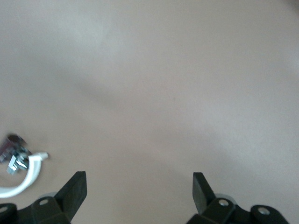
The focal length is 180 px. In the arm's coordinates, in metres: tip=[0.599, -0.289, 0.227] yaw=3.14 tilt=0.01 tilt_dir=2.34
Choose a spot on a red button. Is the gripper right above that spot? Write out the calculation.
Red button: pixel (11, 149)
Spot straight below the gripper: (145, 132)
Offset right in the image ≈ -0.284 m
Offset up in the image ≈ -0.028 m
Image right, in the arm's axes = (cos(yaw), sin(yaw)) = (cos(3.14), sin(3.14)) = (-1.000, 0.002)
Image up, in the arm's axes = (-sin(yaw), cos(yaw)) = (-0.002, -1.000)
Move = offset right * image right + offset up * image up = -0.284 * (-1.000, 0.002) + (-0.028) * (-0.002, -1.000) = (0.284, 0.027) m
New position = tip + move = (0.599, -0.289) + (0.284, 0.027) = (0.883, -0.262) m
Length of the move = sqrt(0.284^2 + 0.027^2) = 0.285 m
Lined up (within 0.02 m)? 0.285 >= 0.02, so no
